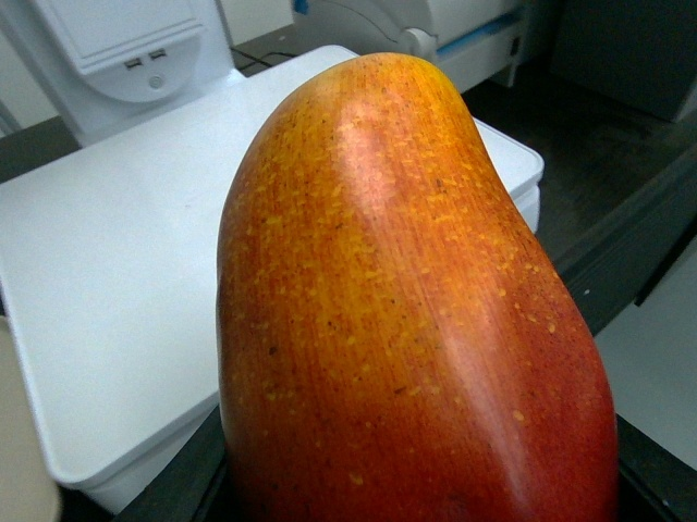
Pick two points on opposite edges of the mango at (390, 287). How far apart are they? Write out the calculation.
Physical size ≈ 5.6 cm
Edge pixels: (218, 287), (565, 287)
Size in pixels = 565 − 218 = 347 px
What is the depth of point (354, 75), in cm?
7.8
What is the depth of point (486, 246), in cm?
6.6
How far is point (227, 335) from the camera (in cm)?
6.9
